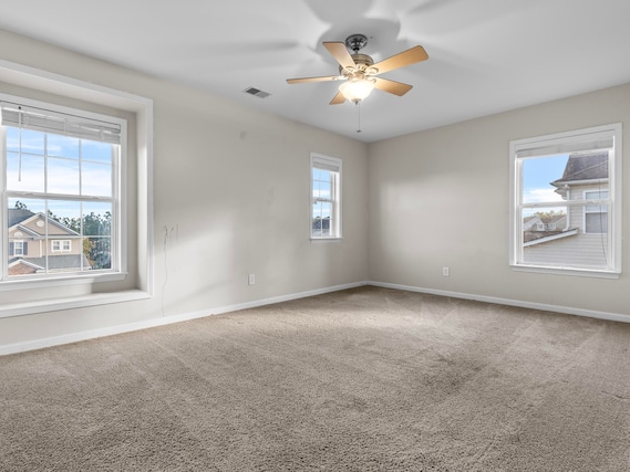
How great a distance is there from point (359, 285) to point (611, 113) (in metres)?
4.08

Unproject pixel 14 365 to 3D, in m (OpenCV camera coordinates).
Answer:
(-2.27, 0.98, 2.58)

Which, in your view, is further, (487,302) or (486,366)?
(487,302)

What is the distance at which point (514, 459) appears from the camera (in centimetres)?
160

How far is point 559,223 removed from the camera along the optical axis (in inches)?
177

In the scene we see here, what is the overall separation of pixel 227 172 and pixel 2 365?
2800 millimetres

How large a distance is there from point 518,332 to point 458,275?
1.78 meters

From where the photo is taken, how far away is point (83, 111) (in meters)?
3.41

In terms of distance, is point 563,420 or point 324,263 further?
point 324,263

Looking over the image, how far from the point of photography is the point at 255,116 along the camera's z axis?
15.2 feet

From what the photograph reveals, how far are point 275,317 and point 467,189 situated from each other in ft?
11.0

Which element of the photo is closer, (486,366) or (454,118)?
(486,366)

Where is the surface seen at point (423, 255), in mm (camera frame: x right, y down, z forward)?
(1749, 323, 5703)

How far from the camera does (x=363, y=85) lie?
296cm

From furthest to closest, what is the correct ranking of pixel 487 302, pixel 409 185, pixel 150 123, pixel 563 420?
pixel 409 185 > pixel 487 302 > pixel 150 123 > pixel 563 420

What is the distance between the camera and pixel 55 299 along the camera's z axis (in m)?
3.22

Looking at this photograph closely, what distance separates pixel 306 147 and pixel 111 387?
13.3ft

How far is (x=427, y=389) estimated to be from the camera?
2269 millimetres

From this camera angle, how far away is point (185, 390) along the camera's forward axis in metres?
2.22

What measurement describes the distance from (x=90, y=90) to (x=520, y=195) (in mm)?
5170

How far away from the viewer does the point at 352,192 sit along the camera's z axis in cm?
616

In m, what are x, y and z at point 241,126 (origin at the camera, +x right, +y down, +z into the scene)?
(-0.95, -1.41, 4.49)

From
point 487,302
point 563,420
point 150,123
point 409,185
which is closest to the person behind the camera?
point 563,420
